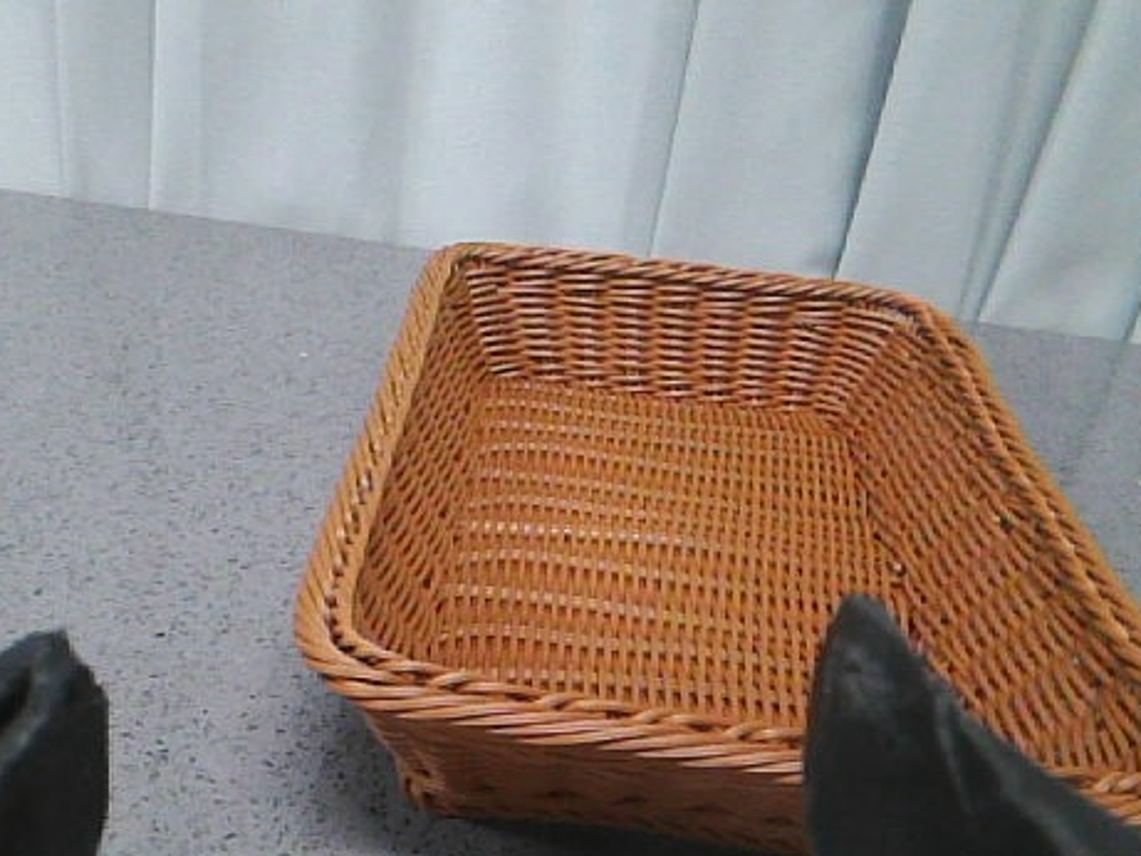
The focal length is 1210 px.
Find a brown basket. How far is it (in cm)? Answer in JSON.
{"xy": [624, 478], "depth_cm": 51.9}
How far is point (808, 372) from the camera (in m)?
0.585
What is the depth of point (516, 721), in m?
0.293
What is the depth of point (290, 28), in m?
0.710
